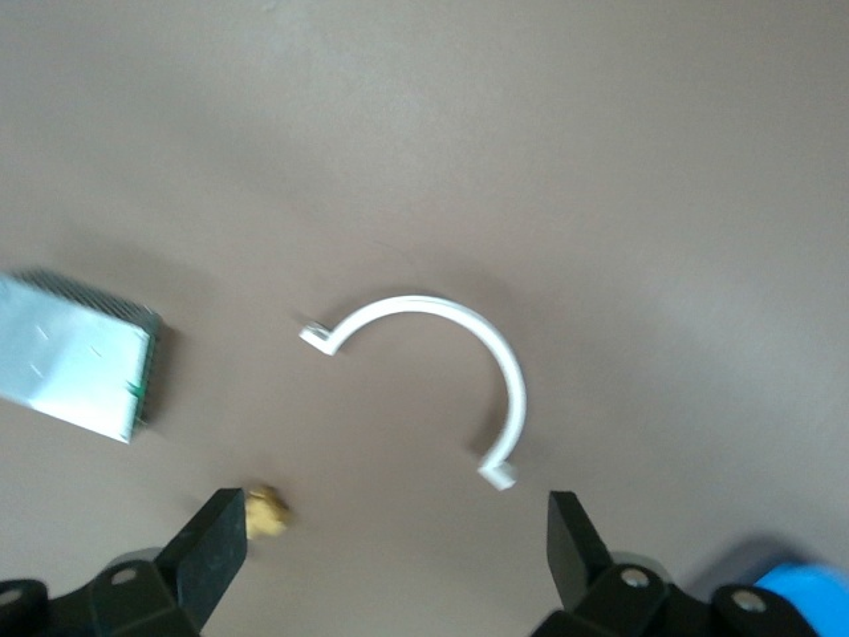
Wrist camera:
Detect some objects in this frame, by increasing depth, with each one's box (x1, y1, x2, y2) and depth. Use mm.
- silver metal box: [0, 271, 162, 442], 391 mm
- white curved plastic part: [300, 296, 527, 490], 397 mm
- blue round object: [756, 564, 849, 637], 425 mm
- small brass part: [245, 486, 292, 540], 433 mm

